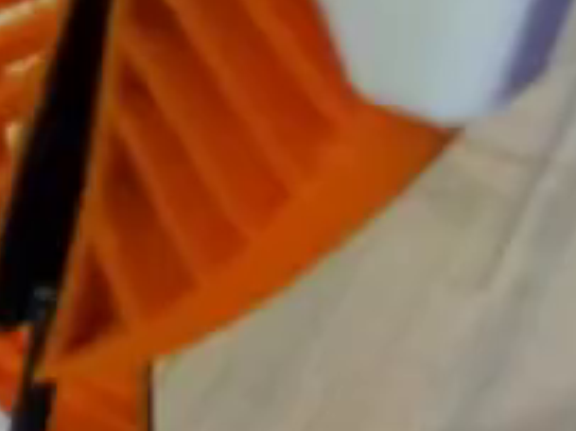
Operator: Compute the depth of the point at (86, 7) in camera coordinates. Report lengths in inches. No need to be exact.
Robot: 5 in
Operator: Find the distance between the point at (236, 89) and the camera. Report lengths in inches. No need to be exact.
Robot: 5 in
Operator: The point at (495, 151) vs the point at (191, 123): how much deeper into the scene is the first (inches)? No need to be exact.
Robot: 18 in
Operator: I'd like to know the distance between the point at (446, 364) and the point at (86, 7). Report lengths in inches. No need to be exact.
Robot: 13 in
Operator: How much distance separates the camera from the point at (279, 66) (inches)? No need to be exact.
Robot: 5 in
Operator: From this vantage point, how far off is the point at (160, 58) (inches)? No need to be exact.
Robot: 5 in
Operator: Find the distance between the point at (446, 364) and the camera. Report lengths in inches. No need to be exact.
Robot: 17 in
Operator: Could you tell me how far apart the point at (495, 151) and the point at (191, 123) really are (inches)? No need to be exact.
Robot: 19 in
